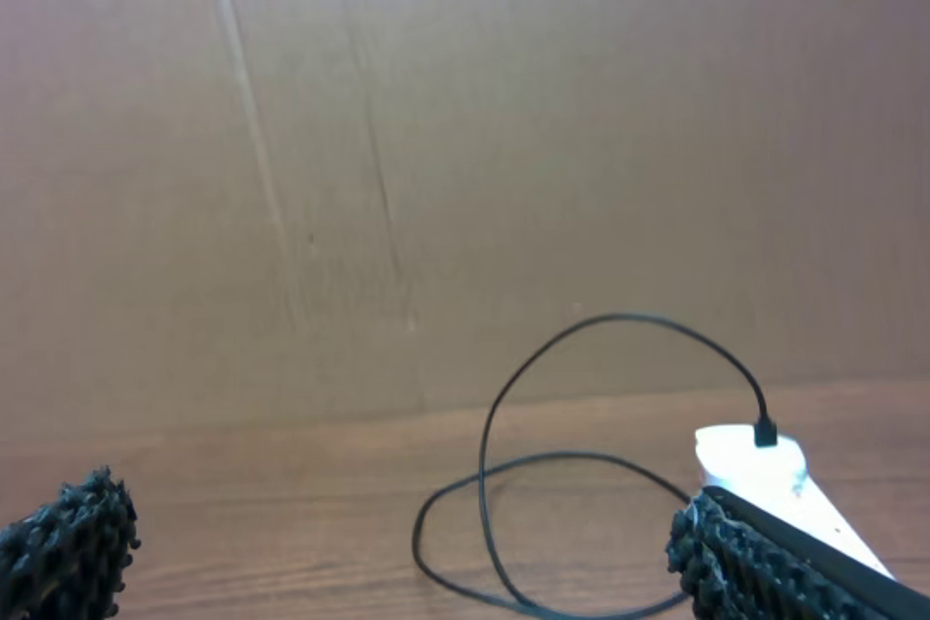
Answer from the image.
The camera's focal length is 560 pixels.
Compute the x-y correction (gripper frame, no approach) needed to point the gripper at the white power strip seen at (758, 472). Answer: right by 24.2 cm, then down by 20.3 cm
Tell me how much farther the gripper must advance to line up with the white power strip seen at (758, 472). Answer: 24.4 cm
